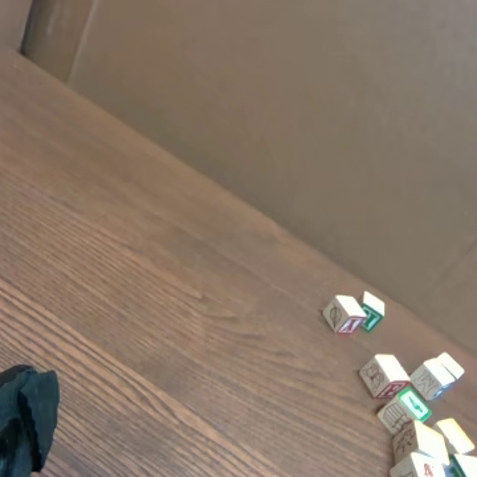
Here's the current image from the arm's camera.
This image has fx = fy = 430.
fingertips—the blue-faced cube at 372,304 distance?
A: 20 centimetres B: 44 centimetres
B: 44 centimetres
Quick one: fingertip distance to the white picture cube at 419,439?
A: 31 centimetres B: 109 centimetres C: 205 centimetres D: 58 centimetres
A: 31 centimetres
